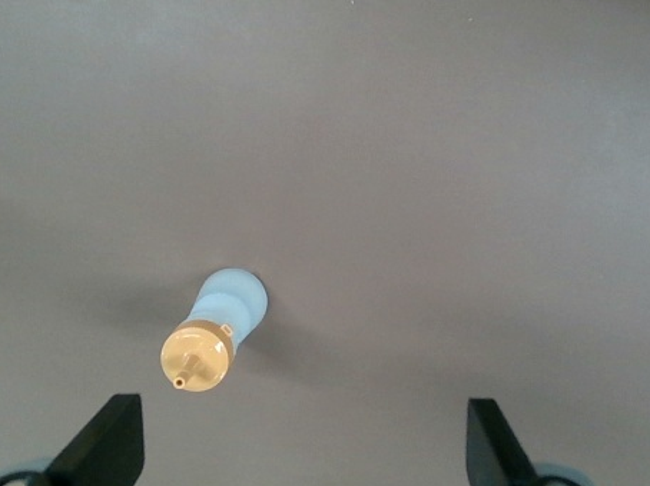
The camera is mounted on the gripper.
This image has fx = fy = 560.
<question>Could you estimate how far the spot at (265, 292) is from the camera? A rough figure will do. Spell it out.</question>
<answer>Fifty-nine centimetres.</answer>
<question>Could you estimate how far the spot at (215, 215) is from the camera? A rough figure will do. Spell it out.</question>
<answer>Fifty-eight centimetres.</answer>
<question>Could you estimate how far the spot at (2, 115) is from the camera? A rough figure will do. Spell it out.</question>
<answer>Fifty-six centimetres.</answer>
